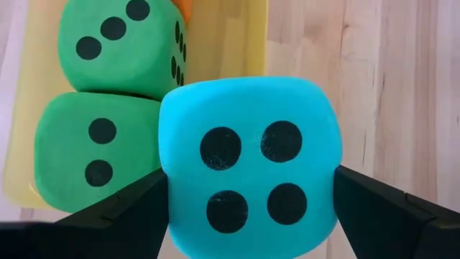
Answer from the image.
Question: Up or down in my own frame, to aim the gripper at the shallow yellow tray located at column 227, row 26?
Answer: Up.

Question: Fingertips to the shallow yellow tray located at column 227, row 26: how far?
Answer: Around 7.8 inches.

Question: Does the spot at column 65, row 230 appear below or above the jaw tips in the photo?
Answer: Below.

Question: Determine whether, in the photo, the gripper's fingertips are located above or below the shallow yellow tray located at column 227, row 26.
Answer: Below.

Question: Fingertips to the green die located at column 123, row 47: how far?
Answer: Around 4.8 inches.

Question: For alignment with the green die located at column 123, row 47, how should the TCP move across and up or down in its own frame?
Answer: Left 3.3 inches, then up 2.2 inches.

